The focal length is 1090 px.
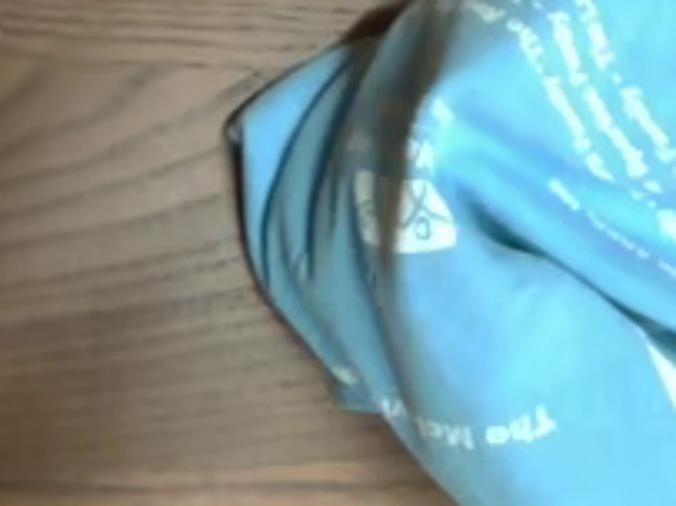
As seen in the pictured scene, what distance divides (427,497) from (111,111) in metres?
0.153

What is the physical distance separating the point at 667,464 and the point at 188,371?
13.6cm

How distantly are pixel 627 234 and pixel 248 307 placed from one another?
0.369 feet

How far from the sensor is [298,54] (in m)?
0.328

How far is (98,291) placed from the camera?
1.034 feet

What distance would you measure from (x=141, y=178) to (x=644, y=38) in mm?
145

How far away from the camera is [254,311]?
0.327m

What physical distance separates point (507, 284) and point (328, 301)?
0.177 ft

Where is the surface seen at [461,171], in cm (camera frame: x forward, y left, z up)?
(26.1, -2.9, 2.0)

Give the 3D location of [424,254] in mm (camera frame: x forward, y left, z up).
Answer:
(259, -20, 0)

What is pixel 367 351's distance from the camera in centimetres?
29.0

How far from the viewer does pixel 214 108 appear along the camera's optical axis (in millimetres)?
322

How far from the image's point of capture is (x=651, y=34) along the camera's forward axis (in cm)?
27.0

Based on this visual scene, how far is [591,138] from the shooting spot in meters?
0.273

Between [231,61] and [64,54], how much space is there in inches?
1.94

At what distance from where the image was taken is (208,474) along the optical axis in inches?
12.78

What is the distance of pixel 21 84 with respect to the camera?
30.8 centimetres

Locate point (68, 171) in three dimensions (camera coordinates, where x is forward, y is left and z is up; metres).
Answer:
(0.312, 0.079, 0.024)
